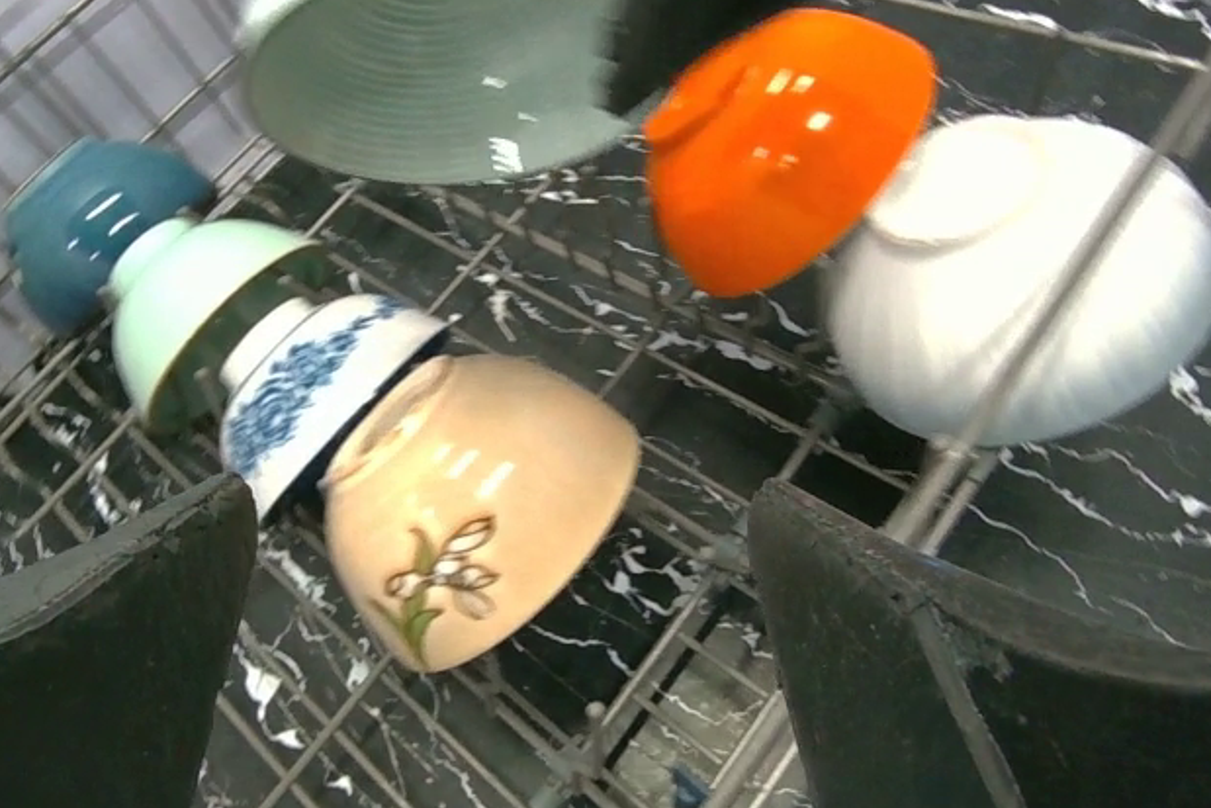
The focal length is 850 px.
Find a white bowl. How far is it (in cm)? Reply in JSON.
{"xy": [992, 200], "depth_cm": 25.1}
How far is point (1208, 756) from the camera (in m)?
0.052
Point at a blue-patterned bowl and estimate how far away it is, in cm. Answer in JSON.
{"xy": [323, 357], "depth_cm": 31.8}
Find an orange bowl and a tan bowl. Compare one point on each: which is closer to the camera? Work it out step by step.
Orange bowl: at (785, 126), depth ~ 28.1 cm
Tan bowl: at (484, 468), depth ~ 25.4 cm
Compare the depths: 25.4 < 28.1
Answer: tan bowl
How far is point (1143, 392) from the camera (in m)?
0.250
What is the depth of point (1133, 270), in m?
0.239
